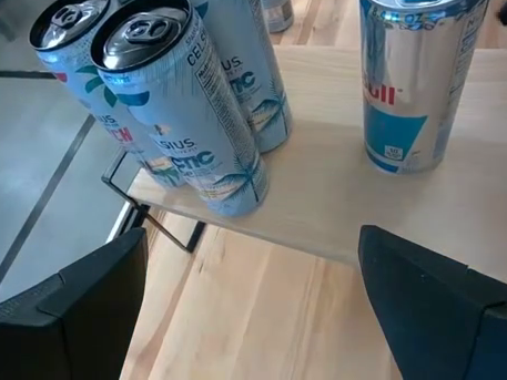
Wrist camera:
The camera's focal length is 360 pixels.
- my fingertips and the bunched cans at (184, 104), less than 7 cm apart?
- nope
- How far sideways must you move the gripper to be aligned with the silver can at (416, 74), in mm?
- right: 88 mm
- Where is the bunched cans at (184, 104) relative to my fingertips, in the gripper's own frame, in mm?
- left: 27 mm, up: 32 mm, forward: 81 mm
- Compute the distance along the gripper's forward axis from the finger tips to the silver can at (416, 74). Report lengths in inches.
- 3.5 in
